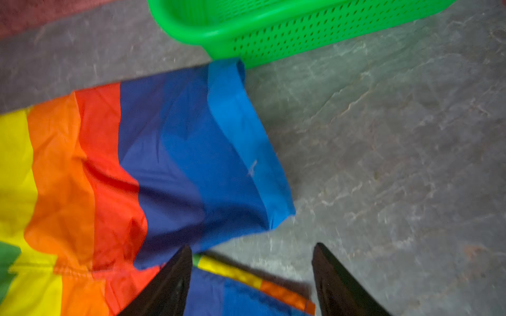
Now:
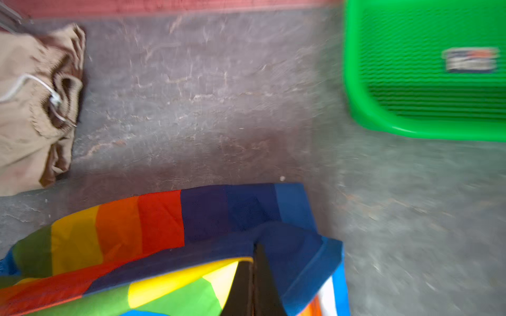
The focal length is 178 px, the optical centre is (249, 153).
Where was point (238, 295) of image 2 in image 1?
on the gripper
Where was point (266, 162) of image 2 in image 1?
hidden
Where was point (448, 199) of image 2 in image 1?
[323, 111]
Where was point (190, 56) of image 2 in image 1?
[57, 61]
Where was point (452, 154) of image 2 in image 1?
[316, 69]
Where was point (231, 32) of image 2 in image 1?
[96, 26]
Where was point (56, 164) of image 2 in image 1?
out of view
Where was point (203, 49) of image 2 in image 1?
[70, 50]
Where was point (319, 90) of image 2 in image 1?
[187, 52]
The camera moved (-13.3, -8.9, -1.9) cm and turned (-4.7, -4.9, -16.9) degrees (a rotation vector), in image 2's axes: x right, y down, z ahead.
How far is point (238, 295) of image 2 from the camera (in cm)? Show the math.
Match in image 1: it moves with the camera, so can't triangulate
Depth by eye: about 6.3 cm
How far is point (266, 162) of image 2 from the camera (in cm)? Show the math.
Match in image 1: hidden, so can't triangulate
Depth by eye: about 27.2 cm
